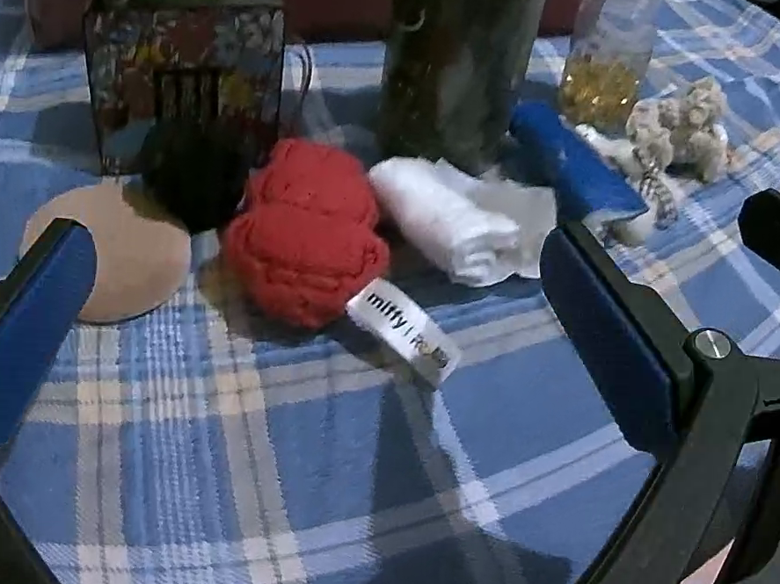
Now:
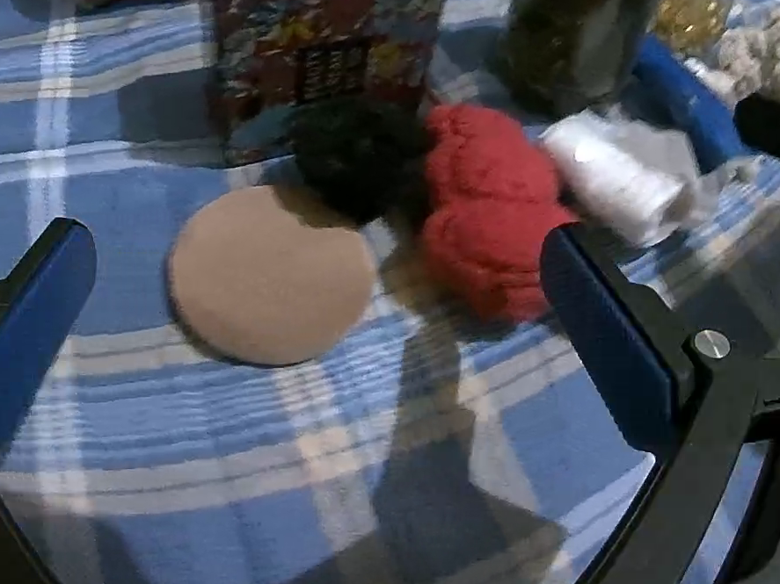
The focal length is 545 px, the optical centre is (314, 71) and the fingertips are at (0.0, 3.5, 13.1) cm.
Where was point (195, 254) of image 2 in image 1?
[45, 225]
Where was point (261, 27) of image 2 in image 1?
[121, 46]
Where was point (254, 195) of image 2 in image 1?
[108, 190]
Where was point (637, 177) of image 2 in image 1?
[460, 211]
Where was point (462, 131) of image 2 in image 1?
[289, 154]
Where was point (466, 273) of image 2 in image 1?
[248, 266]
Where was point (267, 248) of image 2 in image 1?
[101, 230]
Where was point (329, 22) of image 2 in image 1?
[176, 48]
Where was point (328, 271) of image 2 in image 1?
[142, 254]
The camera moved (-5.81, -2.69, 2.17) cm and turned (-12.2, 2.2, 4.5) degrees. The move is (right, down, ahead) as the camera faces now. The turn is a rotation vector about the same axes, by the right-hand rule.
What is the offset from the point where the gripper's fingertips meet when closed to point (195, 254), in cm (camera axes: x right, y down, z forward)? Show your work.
In image 1: (45, 225)
Lens distortion: too large to triangulate
Depth by eye ≈ 13.7 cm
Right of the camera ≈ -3.2 cm
Down from the camera ≈ 4.9 cm
From the fingertips = (right, down, depth) − fingertips = (-3.2, 4.9, 13.7) − (0.0, 3.5, 13.1) = (-3.2, 1.4, 0.6) cm
Between the fingers? maybe
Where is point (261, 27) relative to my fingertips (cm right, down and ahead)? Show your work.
In image 1: (121, 46)
Lens distortion: small
Corrected for the turn = (121, 46) rotated by (12.2, -2.2, -4.5) degrees = (85, -57)
Parallax in x = 85 − 261 = -176 px
Pixels from centre = 85 − 314 = -229 px
Depth = (focal length × move right − pixels from centre × move ahead) ÷ parallax = (545 × (-5.81) − (-229) × 2.17) ÷ (-176) = (-3166.45 − (-496.93)) ÷ (-176) = -2669.52 ÷ (-176) = 15.2 cm
Right of the camera = (x − centre x) × depth ÷ focal length = (261 − 314) × 15.2 ÷ 545 = -1.5 cm
Down from the camera = (y − centre y) × depth ÷ focal length = (27 − 71) × 15.2 ÷ 545 = -1.2 cm
From the fingertips = (right, down, depth) − fingertips = (-1.5, -1.2, 15.2) − (0.0, 3.5, 13.1) = (-1.5, -4.7, 2.1) cm
Between the fingers? no
